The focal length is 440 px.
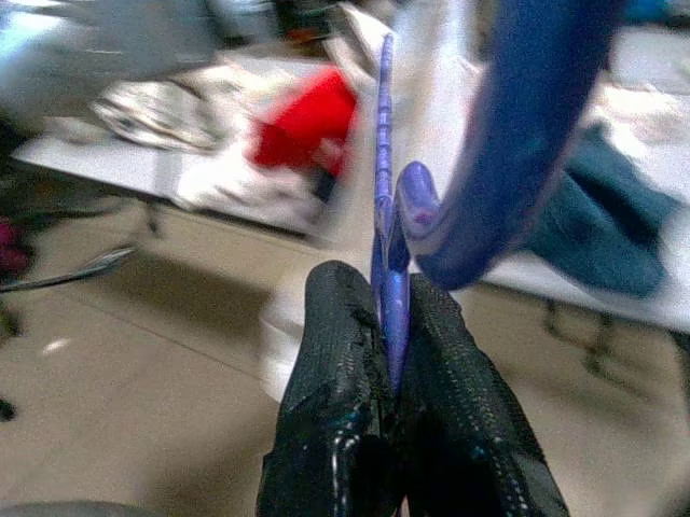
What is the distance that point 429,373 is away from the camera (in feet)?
0.21

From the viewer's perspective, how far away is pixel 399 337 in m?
0.07

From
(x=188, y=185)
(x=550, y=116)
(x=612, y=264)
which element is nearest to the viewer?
(x=550, y=116)

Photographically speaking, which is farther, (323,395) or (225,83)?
(225,83)

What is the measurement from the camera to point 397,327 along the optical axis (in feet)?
0.24

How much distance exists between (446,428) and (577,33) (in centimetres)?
4.8

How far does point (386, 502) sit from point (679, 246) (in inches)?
18.17

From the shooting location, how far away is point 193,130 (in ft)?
2.35

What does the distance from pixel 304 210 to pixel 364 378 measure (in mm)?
445

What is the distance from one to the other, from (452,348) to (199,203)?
49.8 cm

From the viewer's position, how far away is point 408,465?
0.06 meters

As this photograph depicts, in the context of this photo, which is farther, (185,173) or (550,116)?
(185,173)

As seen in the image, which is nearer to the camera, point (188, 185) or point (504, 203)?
point (504, 203)

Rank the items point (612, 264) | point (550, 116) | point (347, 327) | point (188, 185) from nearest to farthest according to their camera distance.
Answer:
point (550, 116) → point (347, 327) → point (612, 264) → point (188, 185)

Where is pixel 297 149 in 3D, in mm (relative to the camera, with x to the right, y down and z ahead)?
(-52, -120, 497)

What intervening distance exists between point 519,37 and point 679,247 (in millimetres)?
461

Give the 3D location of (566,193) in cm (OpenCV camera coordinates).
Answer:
(19.3, -5.3, 37.4)

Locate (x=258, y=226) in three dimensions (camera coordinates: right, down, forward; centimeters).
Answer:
(-9.7, -3.2, 50.0)

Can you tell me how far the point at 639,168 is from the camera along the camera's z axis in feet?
1.72

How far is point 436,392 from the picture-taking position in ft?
0.20

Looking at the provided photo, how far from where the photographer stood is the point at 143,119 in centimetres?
69.6

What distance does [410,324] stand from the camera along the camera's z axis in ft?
0.25

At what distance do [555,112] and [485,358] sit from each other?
0.04 m
